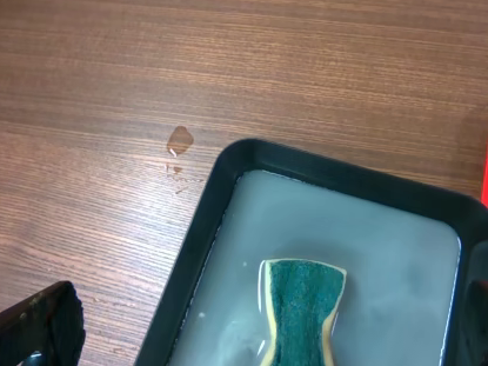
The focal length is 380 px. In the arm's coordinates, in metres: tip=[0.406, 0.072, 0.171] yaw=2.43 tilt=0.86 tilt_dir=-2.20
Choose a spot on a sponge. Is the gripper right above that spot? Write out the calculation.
Sponge: pixel (303, 283)
Spot straight below the gripper: (293, 318)
Gap right in the image ≈ 0.007 m
Gap up in the image ≈ 0.021 m
Image right, in the arm's axes = (cos(yaw), sin(yaw)) = (cos(2.43), sin(2.43)) = (-0.757, 0.653)
Image up, in the arm's axes = (-sin(yaw), cos(yaw)) = (-0.653, -0.757)
Move = gap right · image right + gap up · image up = 0.007 · (-0.757, 0.653) + 0.021 · (-0.653, -0.757) = (-0.019, -0.011) m
New position = tip + move = (0.406, 0.072) + (-0.019, -0.011) = (0.387, 0.061) m
Distance to move = √((-0.019)² + (-0.011)²) = 0.022 m
Lined up (within 0.02 m)? 0.022 ≥ 0.02, so no
